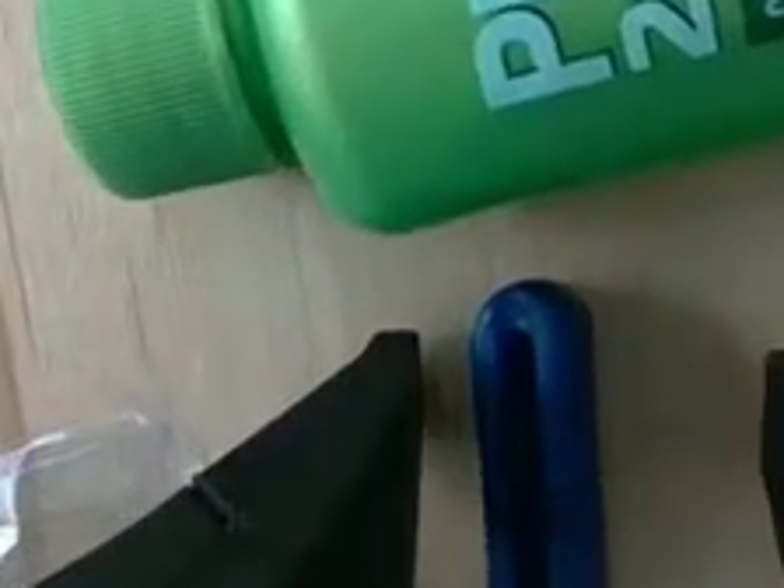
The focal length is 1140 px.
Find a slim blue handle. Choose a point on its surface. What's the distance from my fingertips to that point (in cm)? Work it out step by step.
Where the fingertips would meet: at (595, 419), depth ≈ 11.0 cm
Slim blue handle: at (537, 526), depth ≈ 10.2 cm
Ahead = object depth - fingertip depth = 10.2 - 11.0 = -0.8 cm
Right of the fingertips ≈ -0.6 cm
Down from the fingertips ≈ 0.9 cm
Distance = sqrt(ahead^2 + right^2 + down^2) = sqrt((-0.8)^2 + (-0.6)^2 + 0.9^2) = 1.3 cm
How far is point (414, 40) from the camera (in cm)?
8.0
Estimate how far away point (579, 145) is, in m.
0.083
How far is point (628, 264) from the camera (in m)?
0.107
